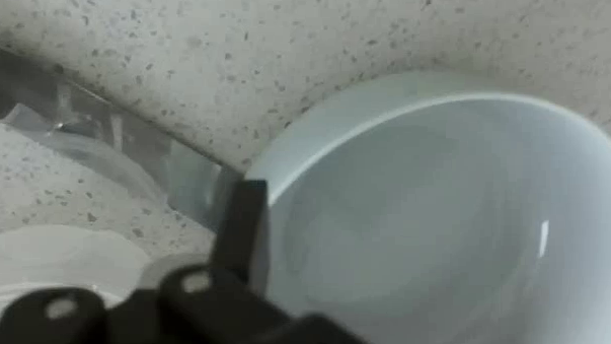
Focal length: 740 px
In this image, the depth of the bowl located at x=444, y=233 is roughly 339 millimeters.
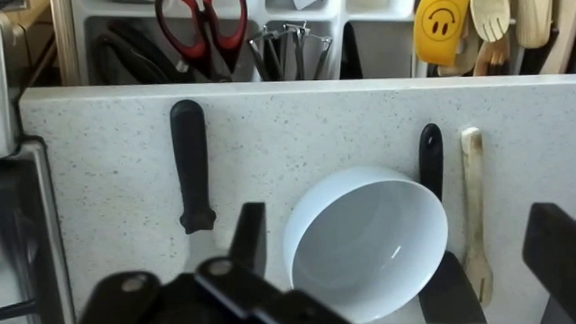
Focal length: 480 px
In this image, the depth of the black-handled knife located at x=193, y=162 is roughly 436 millimeters.
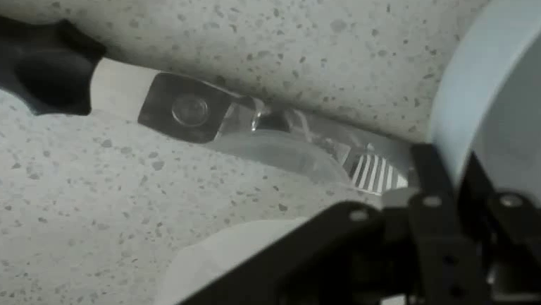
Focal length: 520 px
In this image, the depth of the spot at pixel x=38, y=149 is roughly 216 millimeters.
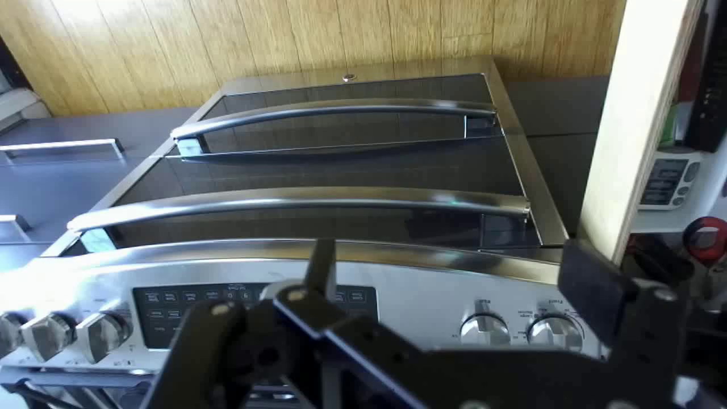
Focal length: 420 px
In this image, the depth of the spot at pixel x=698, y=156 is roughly 454 millimeters.
